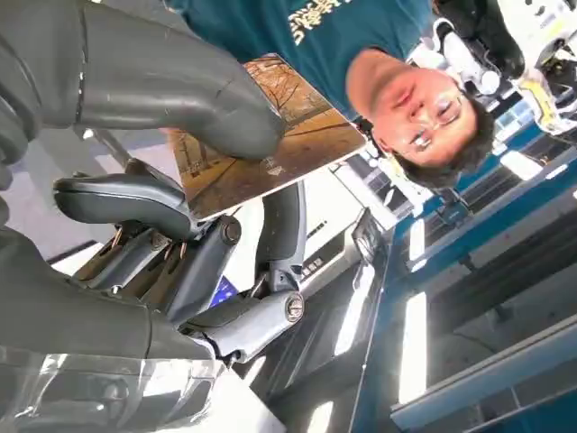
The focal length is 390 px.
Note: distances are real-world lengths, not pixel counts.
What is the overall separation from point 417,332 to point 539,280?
42.66 inches

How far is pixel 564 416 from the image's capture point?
1.854 m

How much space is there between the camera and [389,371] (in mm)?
3236

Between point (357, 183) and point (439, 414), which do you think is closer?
point (439, 414)

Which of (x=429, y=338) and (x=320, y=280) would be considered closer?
(x=429, y=338)

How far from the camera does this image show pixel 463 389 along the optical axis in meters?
2.312

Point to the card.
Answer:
(304,146)

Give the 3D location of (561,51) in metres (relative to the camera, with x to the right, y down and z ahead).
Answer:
(1.217, -0.736, 1.777)

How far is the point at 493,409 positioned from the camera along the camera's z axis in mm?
2260

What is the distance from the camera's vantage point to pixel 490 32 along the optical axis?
169.1cm

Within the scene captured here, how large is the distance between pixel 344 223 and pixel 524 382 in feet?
15.592

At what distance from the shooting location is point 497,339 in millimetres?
3082

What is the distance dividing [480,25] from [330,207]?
5.299 metres

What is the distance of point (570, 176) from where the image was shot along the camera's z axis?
3.837m

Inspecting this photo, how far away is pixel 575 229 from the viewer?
3308mm

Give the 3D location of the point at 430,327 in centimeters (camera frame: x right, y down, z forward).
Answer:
(128.4, 101.2, 356.3)

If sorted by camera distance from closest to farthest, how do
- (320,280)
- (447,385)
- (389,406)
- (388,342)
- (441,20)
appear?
1. (441,20)
2. (447,385)
3. (389,406)
4. (388,342)
5. (320,280)

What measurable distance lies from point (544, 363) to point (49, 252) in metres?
3.579
